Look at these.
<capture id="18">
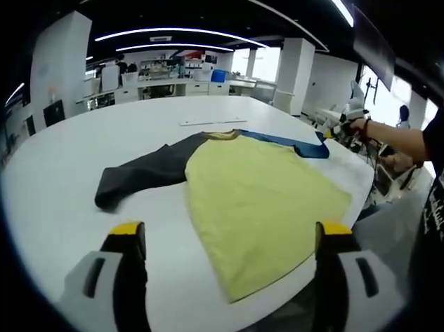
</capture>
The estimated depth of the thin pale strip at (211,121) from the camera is 59.0 centimetres.
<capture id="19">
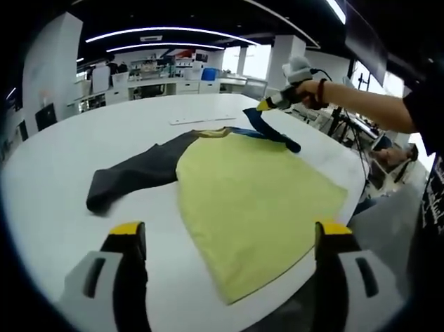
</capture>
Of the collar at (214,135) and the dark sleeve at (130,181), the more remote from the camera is the collar.
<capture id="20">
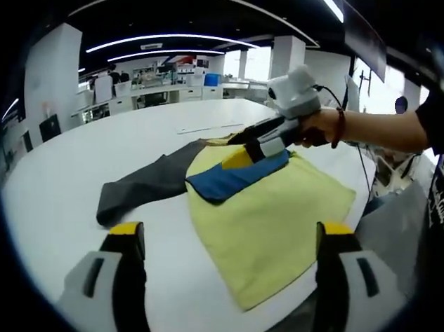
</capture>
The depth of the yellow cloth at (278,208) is 26.0 centimetres.
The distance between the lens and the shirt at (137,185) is 26.9 centimetres.
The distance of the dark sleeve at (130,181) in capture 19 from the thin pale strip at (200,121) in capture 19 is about 39.1 centimetres.
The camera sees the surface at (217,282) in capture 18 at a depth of 14.7 centimetres.
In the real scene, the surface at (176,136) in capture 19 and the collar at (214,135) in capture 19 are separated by 11.8 centimetres, point to point.
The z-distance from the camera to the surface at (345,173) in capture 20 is 35.8 centimetres.
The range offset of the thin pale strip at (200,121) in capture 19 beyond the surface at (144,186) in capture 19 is 30.8 centimetres.
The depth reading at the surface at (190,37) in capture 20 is 433.6 centimetres.
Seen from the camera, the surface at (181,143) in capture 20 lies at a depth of 46.2 centimetres.
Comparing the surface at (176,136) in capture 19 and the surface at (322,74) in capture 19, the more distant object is the surface at (322,74) in capture 19.
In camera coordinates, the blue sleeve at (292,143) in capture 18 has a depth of 51.0 centimetres.
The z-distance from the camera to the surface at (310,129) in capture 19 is 69.2 centimetres.
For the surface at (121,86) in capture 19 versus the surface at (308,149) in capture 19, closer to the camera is the surface at (308,149) in capture 19.
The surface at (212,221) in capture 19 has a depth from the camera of 22.1 centimetres.
